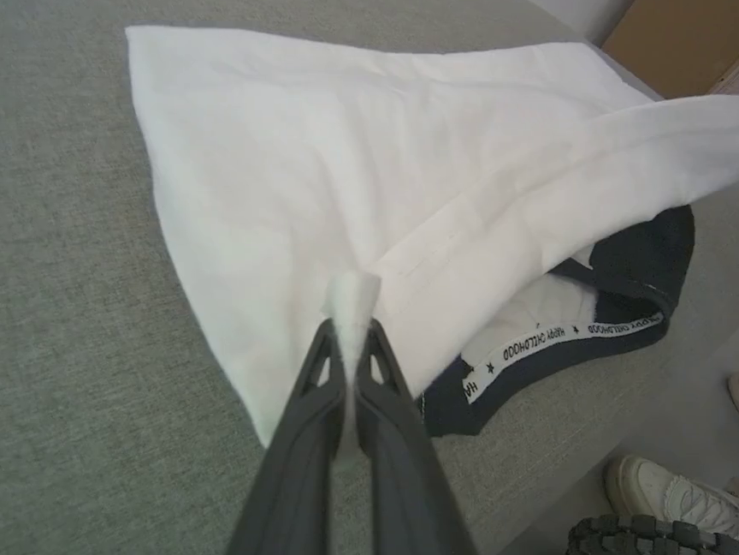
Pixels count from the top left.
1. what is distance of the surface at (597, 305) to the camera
About 239 millimeters
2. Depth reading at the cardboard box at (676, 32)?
About 840 millimeters
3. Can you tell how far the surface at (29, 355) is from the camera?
About 131 millimeters
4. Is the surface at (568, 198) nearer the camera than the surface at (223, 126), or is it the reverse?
The surface at (223, 126)
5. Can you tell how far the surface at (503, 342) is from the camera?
About 199 millimeters
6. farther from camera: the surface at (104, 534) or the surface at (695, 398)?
The surface at (695, 398)
